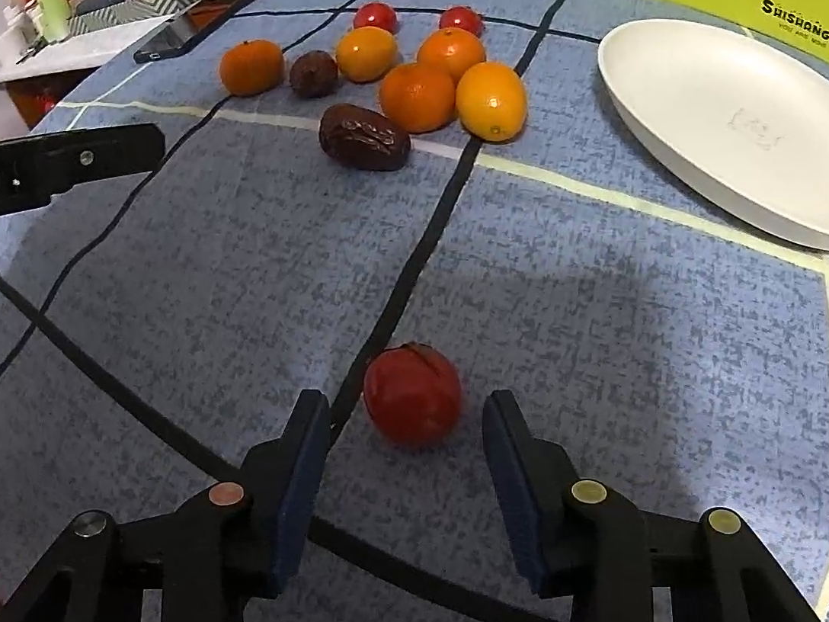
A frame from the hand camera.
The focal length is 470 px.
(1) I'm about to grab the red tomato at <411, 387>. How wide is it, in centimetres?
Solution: around 2.5 cm
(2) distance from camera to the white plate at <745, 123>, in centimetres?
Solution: around 19.1 cm
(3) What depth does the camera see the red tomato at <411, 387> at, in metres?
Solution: around 0.118 m
